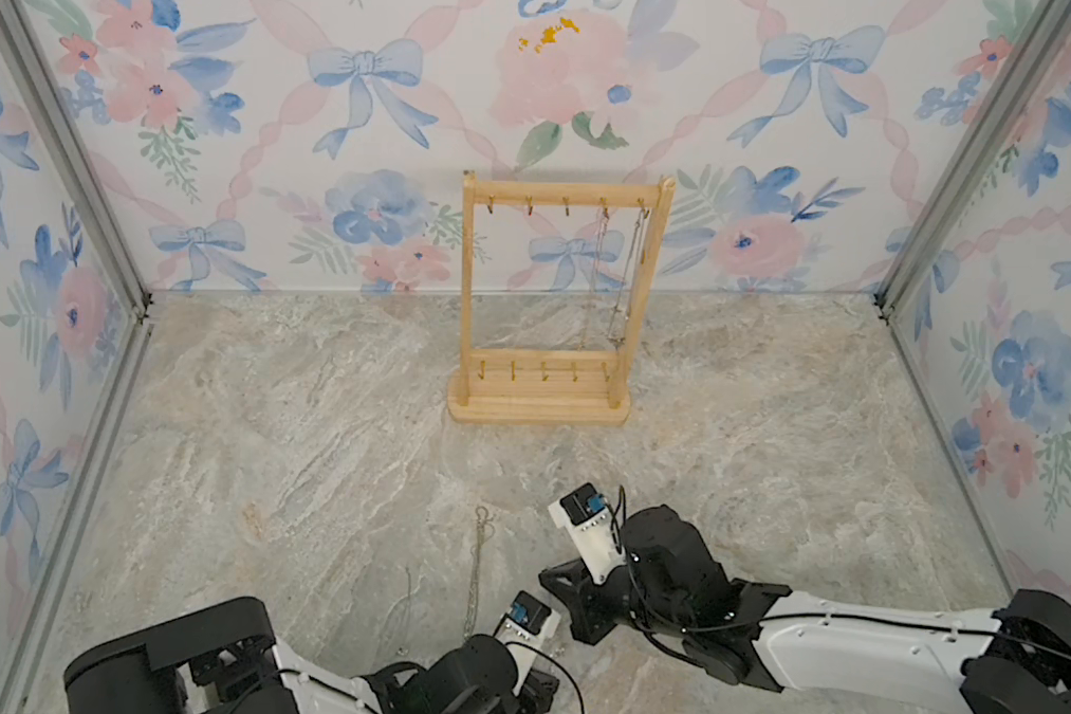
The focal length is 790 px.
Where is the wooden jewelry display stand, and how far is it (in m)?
(494, 385), 1.113 m
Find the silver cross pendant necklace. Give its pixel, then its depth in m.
(598, 254), 1.243 m
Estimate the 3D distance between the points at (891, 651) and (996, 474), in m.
0.656
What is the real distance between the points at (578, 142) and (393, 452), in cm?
48.4
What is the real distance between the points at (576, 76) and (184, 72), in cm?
48.9
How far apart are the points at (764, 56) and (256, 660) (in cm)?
89.5
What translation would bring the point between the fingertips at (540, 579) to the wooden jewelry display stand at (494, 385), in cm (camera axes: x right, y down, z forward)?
-4.4, -21.2, 24.0
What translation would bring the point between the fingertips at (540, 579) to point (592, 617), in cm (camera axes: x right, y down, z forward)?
4.2, 1.3, -9.8
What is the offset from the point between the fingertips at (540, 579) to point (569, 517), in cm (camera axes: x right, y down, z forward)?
2.1, -8.3, -8.3
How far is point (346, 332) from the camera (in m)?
1.185
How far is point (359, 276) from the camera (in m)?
1.241
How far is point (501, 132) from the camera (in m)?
1.051
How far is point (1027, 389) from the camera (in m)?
0.979
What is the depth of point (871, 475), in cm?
103.4
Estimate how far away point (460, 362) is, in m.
1.022
